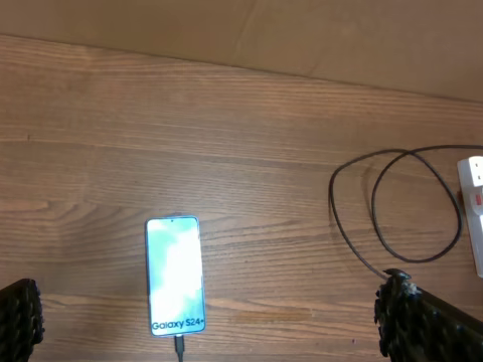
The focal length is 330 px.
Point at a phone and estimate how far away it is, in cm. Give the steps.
Position in the image: (173, 245)
Edge pixels: (171, 217), (179, 334)
Span in pixels = √((179 − 171)² + (334 − 217)²) = 117 px
Actual span ≈ 15.9 cm
Distance from the camera = focal length × actual span / span in pixels = 330 × 15.9 / 117 = 44.8 cm
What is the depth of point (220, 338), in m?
0.455
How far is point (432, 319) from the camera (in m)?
0.072
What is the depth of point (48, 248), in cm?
44.5
